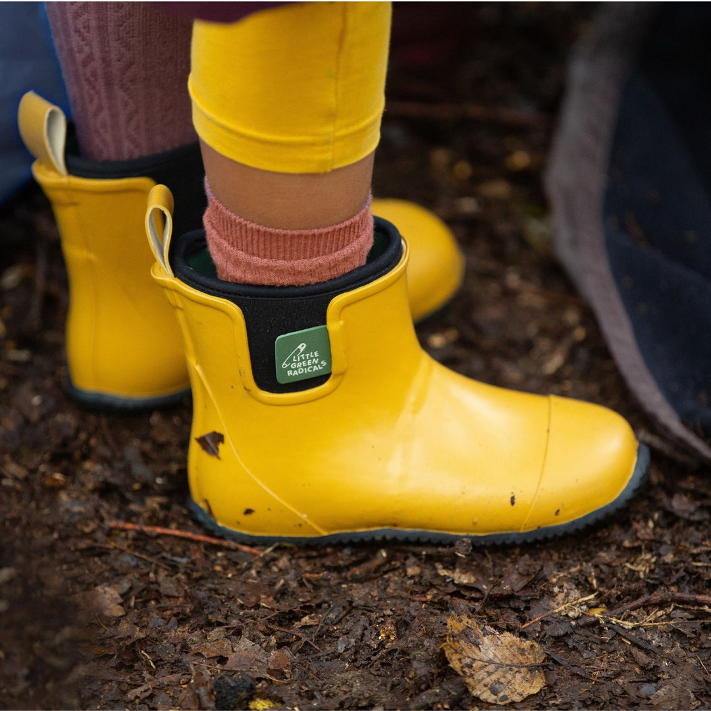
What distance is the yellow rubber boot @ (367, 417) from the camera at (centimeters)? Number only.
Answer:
50.7
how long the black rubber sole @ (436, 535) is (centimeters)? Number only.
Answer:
19.5
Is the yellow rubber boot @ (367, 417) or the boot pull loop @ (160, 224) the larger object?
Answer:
yellow rubber boot
